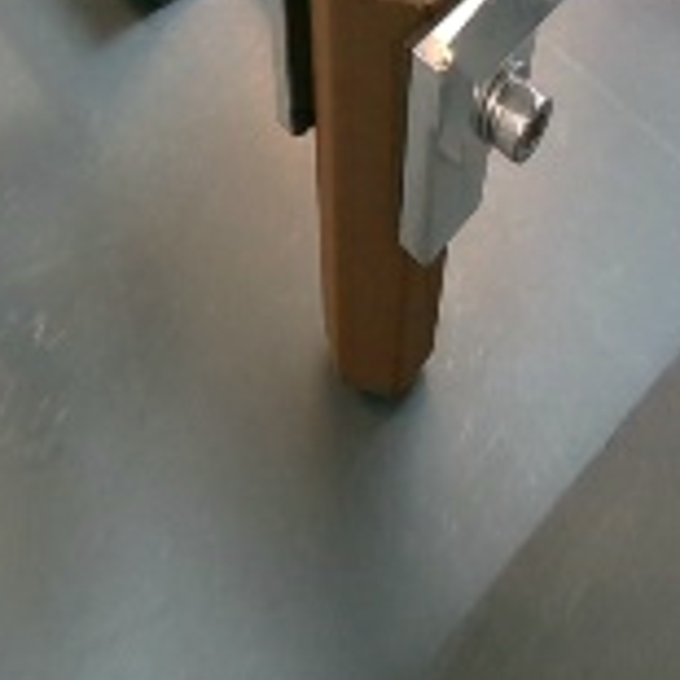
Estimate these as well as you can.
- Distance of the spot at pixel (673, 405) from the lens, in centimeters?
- 17.7 centimeters
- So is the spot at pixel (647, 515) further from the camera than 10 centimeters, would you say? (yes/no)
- Yes
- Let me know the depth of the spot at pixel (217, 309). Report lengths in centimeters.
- 21.2 centimeters
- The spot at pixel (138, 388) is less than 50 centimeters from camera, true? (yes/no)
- Yes
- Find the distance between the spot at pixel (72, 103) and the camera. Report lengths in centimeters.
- 24.7 centimeters
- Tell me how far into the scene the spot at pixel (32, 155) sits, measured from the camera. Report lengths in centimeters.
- 23.7 centimeters
